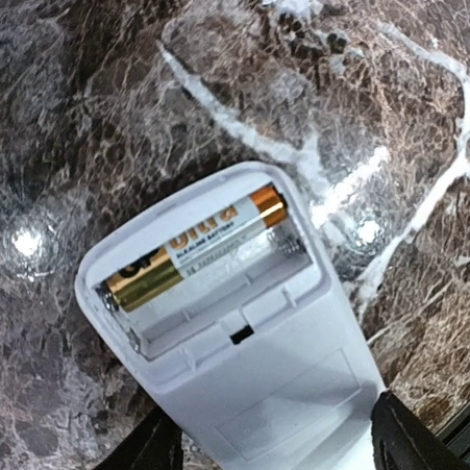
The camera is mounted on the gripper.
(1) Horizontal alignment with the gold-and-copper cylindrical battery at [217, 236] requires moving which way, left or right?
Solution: Pretty sure it's left.
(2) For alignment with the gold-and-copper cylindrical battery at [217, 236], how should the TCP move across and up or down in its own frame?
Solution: It's 0.014 m to the left and 0.052 m up in the gripper's frame.
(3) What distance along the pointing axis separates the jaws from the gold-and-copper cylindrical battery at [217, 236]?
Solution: 0.009 m in the pointing direction.
